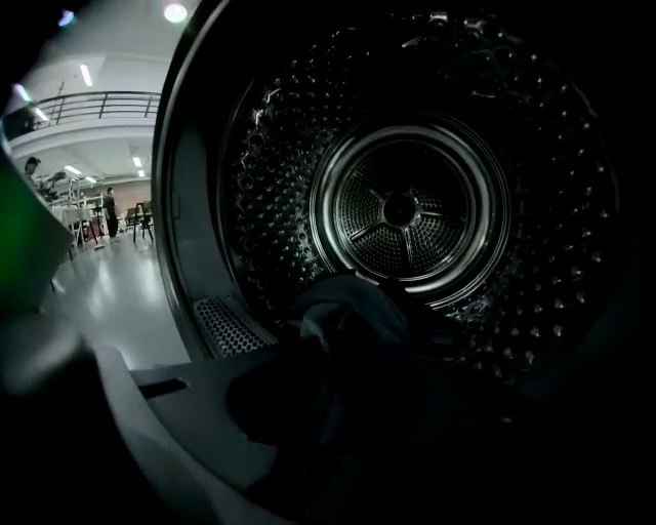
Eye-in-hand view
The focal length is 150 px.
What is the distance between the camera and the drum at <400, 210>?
40.8 cm

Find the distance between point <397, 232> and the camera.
42.7 cm

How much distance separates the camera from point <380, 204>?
43.5 cm

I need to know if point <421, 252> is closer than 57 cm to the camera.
Yes

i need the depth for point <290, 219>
46.1 cm

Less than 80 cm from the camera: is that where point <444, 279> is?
Yes

